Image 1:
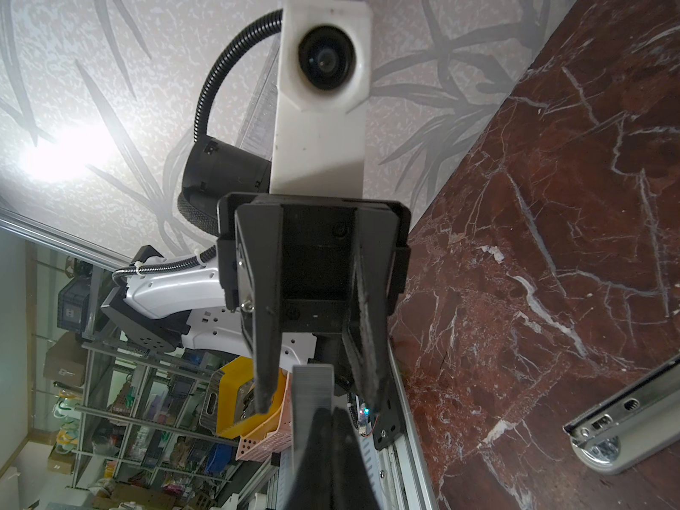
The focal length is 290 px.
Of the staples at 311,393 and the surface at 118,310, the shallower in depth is the staples at 311,393.
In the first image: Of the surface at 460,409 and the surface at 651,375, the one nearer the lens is the surface at 651,375.
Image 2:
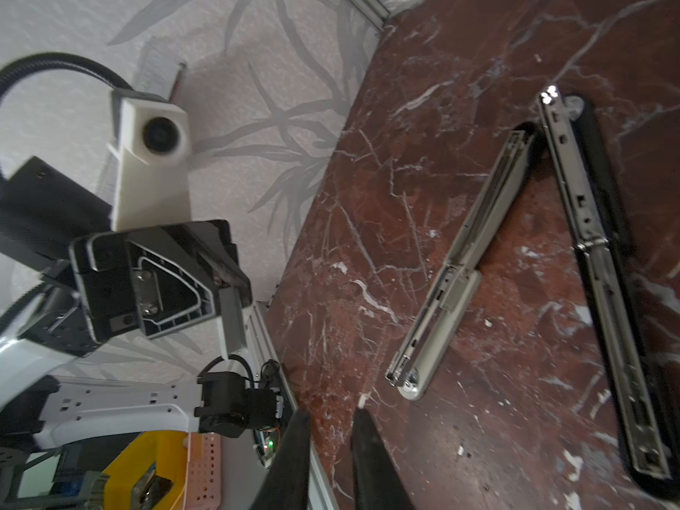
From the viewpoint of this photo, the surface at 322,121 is 71.5 cm away.
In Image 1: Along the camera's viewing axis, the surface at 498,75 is 57.9 cm out.
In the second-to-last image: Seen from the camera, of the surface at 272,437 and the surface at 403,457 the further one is the surface at 272,437.
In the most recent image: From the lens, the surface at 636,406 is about 17.8 cm away.
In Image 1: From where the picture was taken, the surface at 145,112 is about 56.2 cm away.
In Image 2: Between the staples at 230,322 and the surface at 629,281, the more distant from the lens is the surface at 629,281.
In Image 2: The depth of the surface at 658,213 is 21.4 cm.
